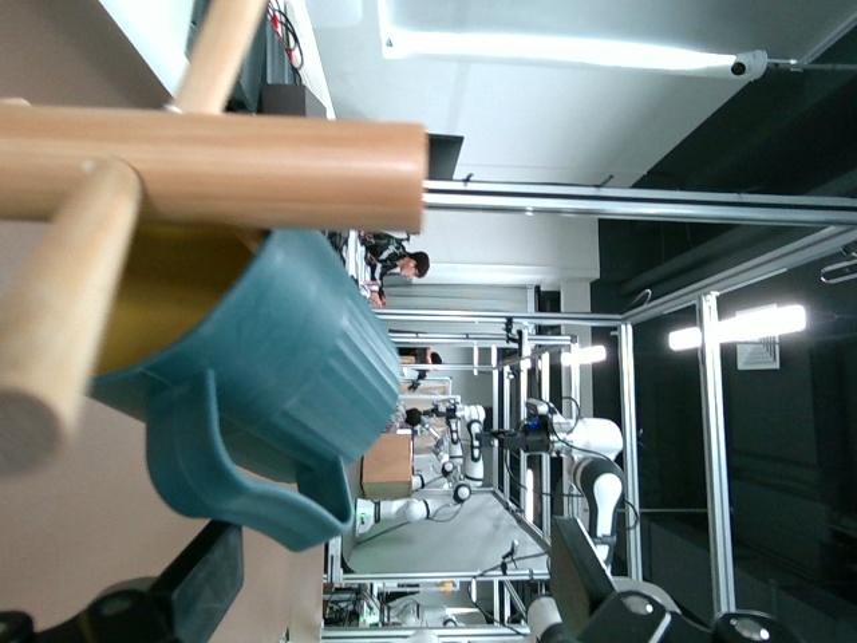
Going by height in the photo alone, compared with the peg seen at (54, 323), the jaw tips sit lower.
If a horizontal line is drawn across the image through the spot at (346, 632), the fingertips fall above it.
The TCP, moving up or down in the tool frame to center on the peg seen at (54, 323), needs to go 0.070 metres up.
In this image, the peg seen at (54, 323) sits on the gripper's left.
